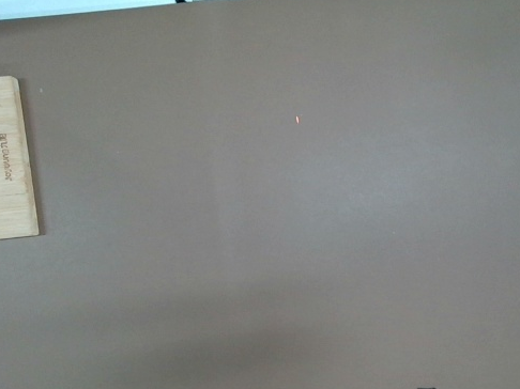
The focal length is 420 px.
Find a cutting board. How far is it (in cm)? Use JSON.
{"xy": [6, 212], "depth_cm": 62.4}
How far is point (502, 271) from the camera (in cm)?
65.6
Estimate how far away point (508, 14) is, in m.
0.642
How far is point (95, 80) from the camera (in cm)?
63.0
